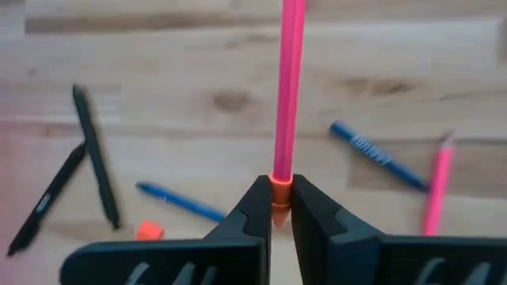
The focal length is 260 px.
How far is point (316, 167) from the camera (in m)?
0.21
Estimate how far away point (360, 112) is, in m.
0.20
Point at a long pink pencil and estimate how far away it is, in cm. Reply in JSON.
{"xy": [289, 43], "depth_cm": 8.1}
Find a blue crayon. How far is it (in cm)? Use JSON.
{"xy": [372, 151], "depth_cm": 19.9}
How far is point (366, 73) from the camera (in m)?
0.20
